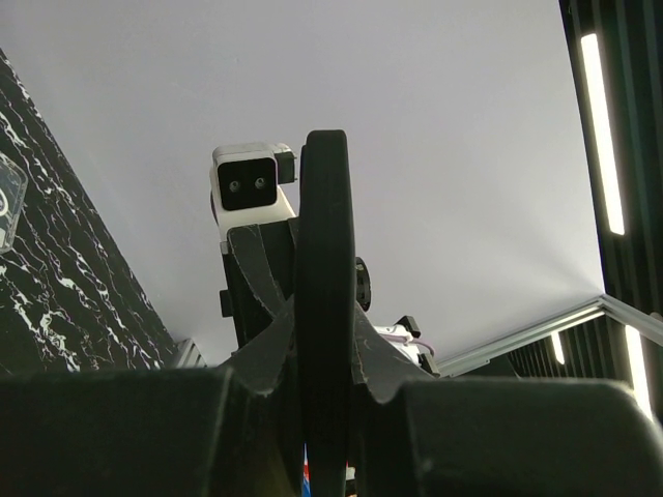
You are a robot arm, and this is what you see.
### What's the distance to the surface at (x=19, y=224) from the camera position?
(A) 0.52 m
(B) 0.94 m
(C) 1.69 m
A

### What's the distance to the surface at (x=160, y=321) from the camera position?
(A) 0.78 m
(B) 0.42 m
A

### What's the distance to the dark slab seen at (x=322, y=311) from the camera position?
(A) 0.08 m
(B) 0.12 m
A

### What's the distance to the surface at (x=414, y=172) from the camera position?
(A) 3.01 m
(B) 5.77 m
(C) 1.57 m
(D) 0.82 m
D

